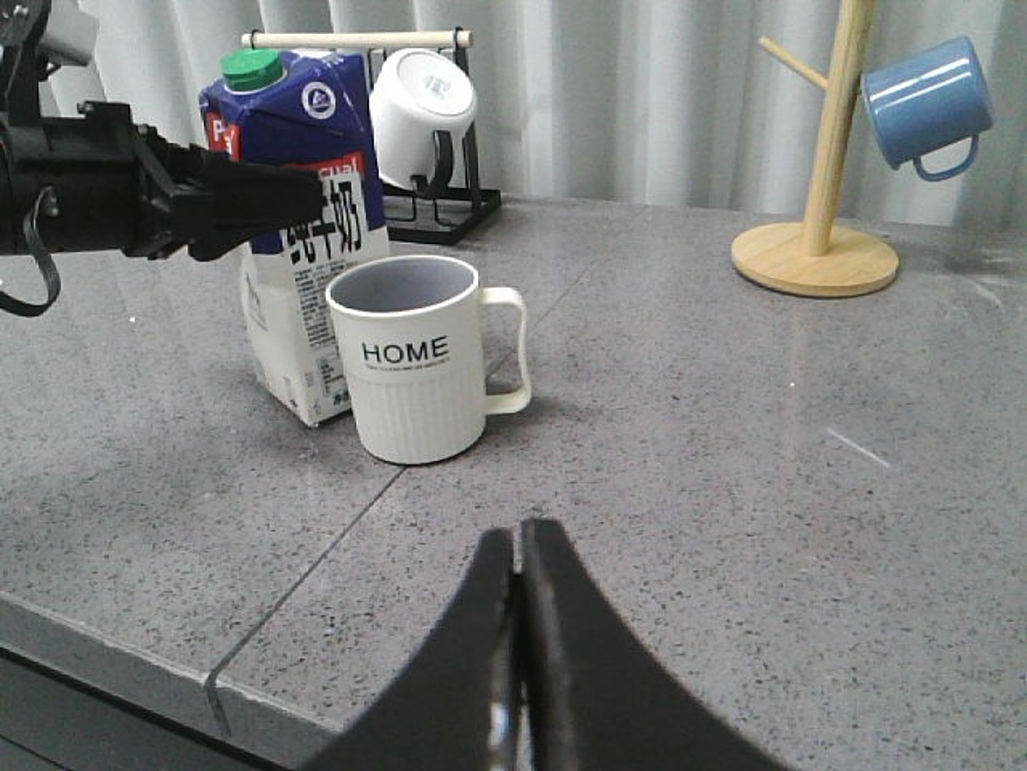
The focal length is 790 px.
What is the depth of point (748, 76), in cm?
76.0
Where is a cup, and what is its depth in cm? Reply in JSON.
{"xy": [419, 288], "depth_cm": 46.0}
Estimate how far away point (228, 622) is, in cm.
35.5
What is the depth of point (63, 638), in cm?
36.5
